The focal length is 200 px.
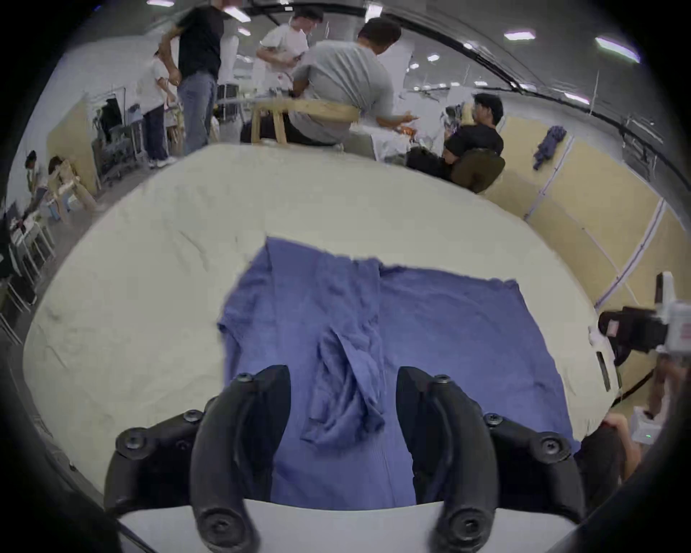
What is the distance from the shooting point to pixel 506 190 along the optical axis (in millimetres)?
1535

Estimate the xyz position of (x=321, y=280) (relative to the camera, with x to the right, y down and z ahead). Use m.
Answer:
(-0.034, 0.004, 0.276)

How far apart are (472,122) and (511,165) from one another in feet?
3.14

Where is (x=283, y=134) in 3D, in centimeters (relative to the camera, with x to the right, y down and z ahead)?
(-31.2, -71.3, 82.6)

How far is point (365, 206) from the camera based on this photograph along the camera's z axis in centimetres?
46.6

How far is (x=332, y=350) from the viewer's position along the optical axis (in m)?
0.21

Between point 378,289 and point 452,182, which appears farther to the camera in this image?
point 452,182

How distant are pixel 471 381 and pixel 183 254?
465 mm

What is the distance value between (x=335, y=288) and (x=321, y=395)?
0.14m

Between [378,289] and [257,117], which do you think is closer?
[378,289]

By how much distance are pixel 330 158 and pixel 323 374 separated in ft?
2.50

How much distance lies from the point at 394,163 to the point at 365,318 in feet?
6.21

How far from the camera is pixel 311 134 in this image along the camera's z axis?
2.785ft

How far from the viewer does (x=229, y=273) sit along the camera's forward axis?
25.8 centimetres

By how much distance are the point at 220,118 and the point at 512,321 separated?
6920 mm

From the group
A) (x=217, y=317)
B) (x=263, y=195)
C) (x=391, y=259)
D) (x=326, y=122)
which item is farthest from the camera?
(x=326, y=122)

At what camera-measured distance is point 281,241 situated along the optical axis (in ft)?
0.98

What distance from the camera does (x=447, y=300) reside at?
0.31 m

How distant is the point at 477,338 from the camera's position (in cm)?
27.0

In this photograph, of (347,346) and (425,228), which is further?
(425,228)

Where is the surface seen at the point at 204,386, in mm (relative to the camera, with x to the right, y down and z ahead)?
(-146, 113, 159)

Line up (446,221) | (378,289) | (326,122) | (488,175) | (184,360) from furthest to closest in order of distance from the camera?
(488,175)
(326,122)
(446,221)
(378,289)
(184,360)

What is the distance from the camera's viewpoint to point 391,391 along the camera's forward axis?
199 mm
